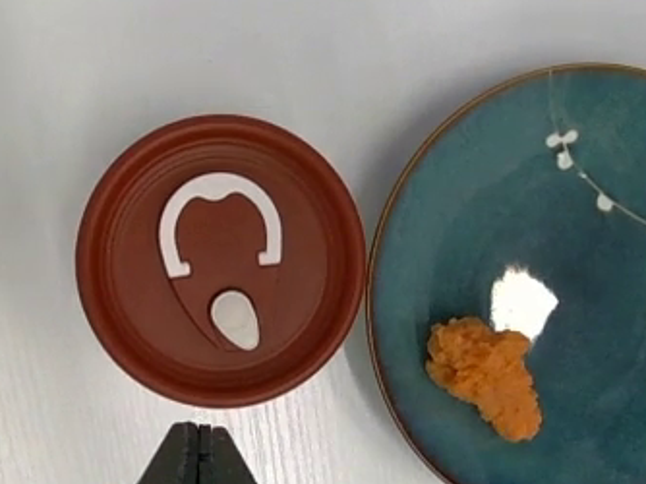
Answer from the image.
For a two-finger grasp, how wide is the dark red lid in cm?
Maybe 11.2 cm.
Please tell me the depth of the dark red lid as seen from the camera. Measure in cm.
It's roughly 28.7 cm from the lens.
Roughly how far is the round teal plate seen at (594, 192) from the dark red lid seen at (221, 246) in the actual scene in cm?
It comes to 19.8 cm.
